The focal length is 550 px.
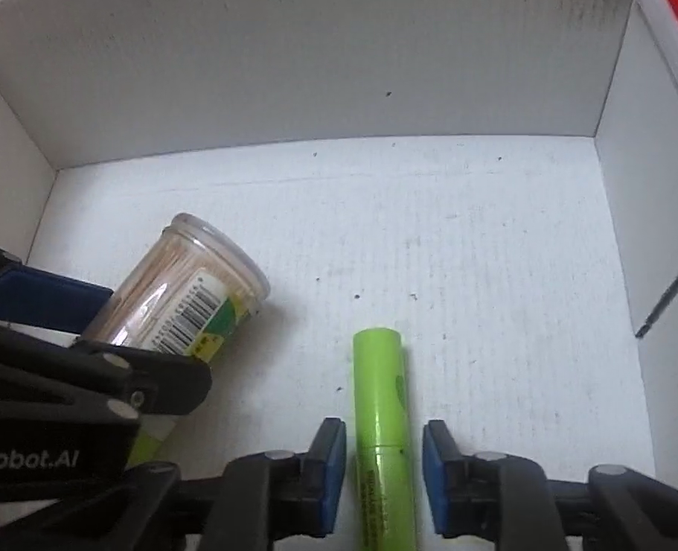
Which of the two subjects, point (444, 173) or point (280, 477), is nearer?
point (280, 477)

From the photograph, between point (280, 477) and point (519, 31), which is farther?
point (519, 31)

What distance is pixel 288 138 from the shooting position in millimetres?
251

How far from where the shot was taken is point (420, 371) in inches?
7.55

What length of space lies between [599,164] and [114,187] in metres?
0.229

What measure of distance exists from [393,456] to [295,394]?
0.054m

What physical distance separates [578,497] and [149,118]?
0.233 meters

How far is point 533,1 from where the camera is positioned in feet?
0.581

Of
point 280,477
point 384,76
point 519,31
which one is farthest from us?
point 384,76

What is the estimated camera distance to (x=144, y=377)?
5.50 inches

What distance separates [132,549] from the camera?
0.211ft

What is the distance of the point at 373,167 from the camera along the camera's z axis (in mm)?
239

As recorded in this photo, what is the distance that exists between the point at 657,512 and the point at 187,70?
0.732 ft

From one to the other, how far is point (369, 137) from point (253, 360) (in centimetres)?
11.3

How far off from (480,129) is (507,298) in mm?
82

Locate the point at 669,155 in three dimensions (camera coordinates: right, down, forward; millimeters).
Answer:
(102, -39, 149)

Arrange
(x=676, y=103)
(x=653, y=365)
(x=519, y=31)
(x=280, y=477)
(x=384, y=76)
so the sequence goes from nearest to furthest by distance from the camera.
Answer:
(x=280, y=477)
(x=676, y=103)
(x=653, y=365)
(x=519, y=31)
(x=384, y=76)

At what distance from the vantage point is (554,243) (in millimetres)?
209

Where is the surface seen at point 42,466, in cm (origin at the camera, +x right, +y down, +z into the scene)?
(-5.4, 3.3, 8.5)

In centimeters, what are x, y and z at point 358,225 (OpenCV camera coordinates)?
(0.8, -2.0, 22.6)

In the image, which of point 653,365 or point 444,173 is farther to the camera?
point 444,173

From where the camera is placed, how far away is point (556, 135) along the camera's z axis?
234mm

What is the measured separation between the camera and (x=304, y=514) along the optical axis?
9.4 centimetres
